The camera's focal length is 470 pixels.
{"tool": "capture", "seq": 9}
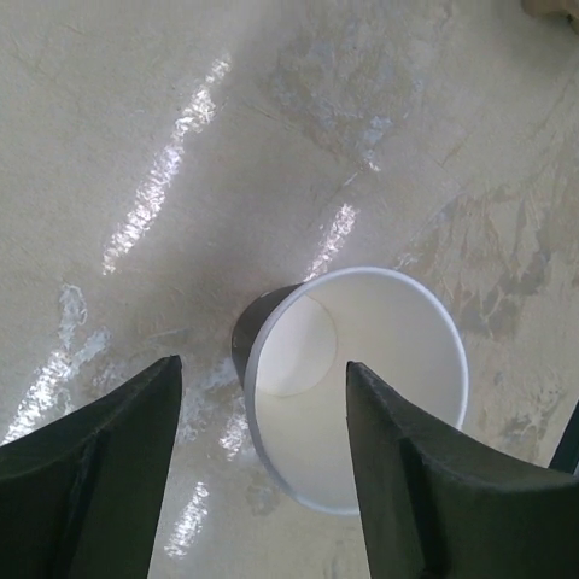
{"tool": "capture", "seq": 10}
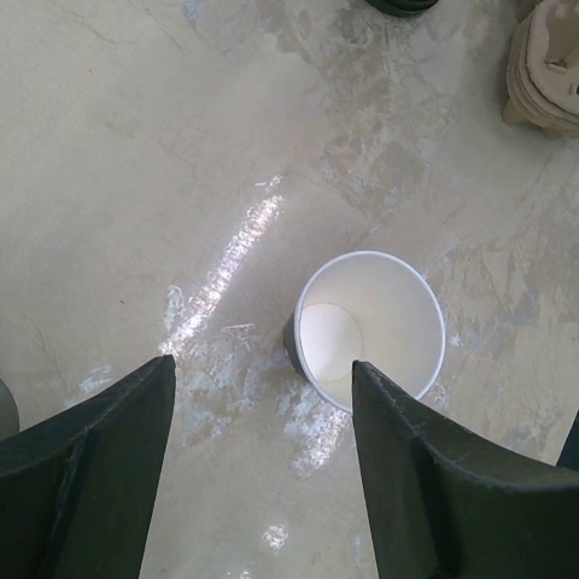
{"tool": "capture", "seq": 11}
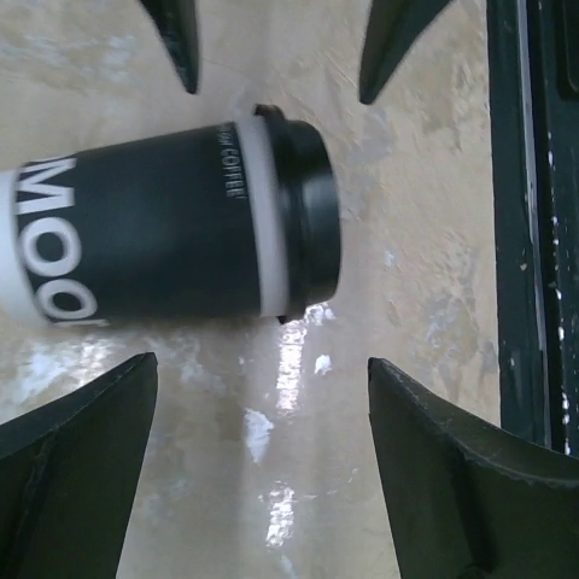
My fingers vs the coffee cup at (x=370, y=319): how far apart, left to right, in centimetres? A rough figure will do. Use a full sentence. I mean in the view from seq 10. The lateral offset of the coffee cup at (x=370, y=319) from the gripper fingertips is 7 centimetres right.
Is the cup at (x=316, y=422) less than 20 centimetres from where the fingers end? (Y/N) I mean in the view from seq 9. Y
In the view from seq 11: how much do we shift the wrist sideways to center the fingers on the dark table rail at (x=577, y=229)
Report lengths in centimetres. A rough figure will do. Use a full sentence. I need to move sideways to line up with the dark table rail at (x=577, y=229), and the move is 19 centimetres right.
